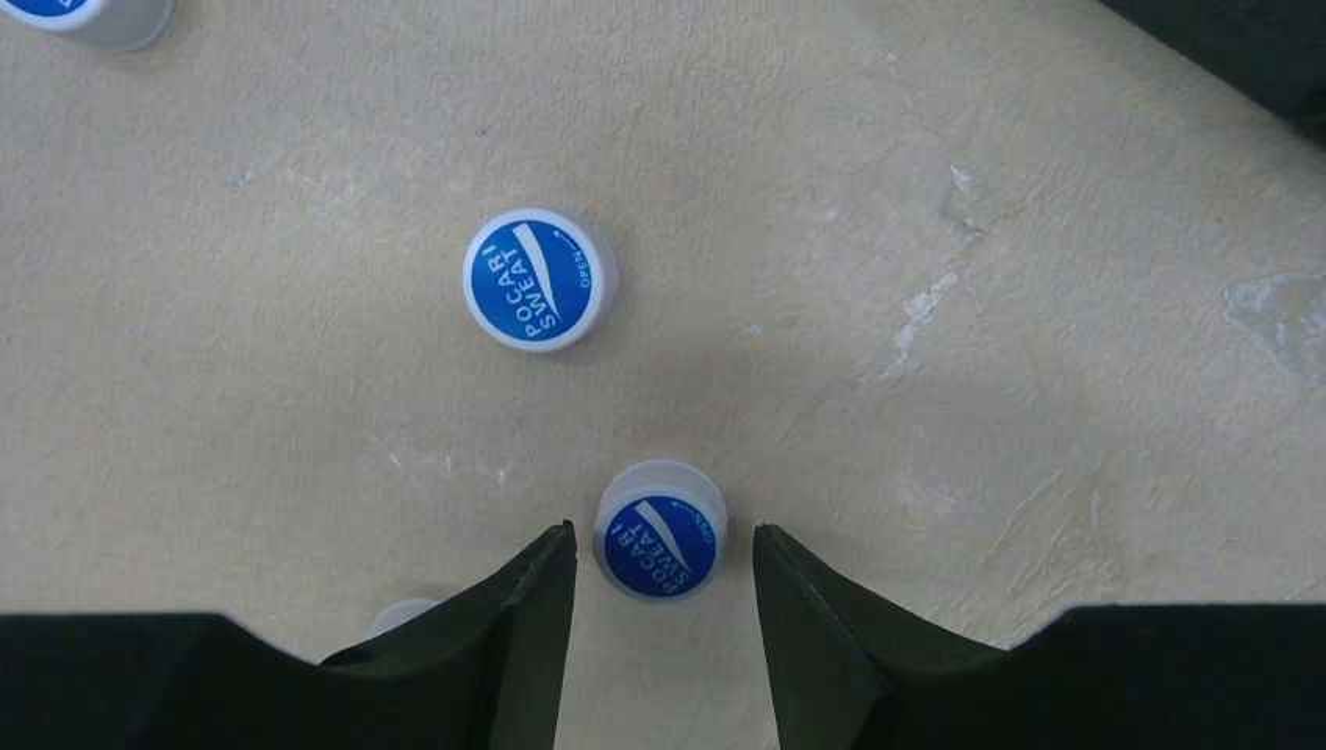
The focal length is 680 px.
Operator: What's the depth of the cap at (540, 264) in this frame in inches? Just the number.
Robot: 5.3
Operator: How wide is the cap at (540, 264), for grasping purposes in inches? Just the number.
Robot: 1.2
